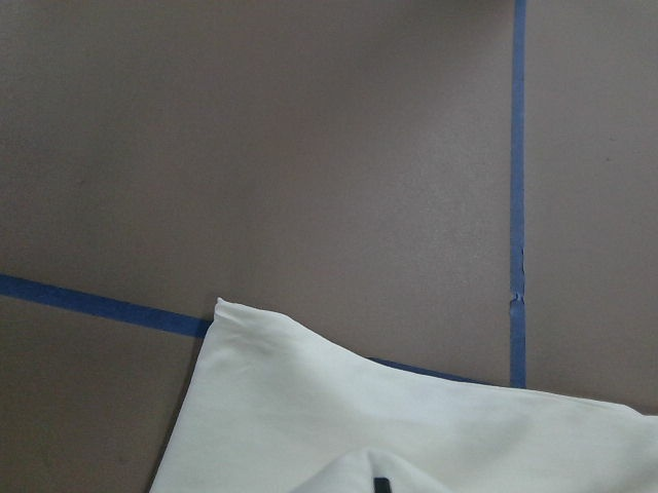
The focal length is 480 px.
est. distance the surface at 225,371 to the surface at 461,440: 127 millimetres.
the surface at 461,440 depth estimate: 250 millimetres.
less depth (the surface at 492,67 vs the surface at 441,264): The surface at 441,264.
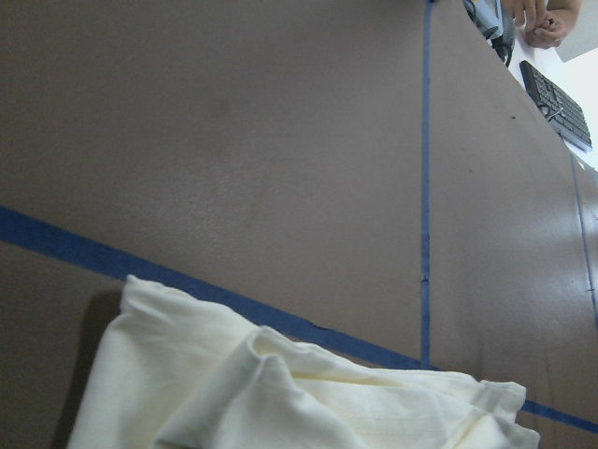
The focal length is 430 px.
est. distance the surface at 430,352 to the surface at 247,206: 160 millimetres.
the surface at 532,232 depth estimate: 470 millimetres.
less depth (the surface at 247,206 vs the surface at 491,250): The surface at 247,206.
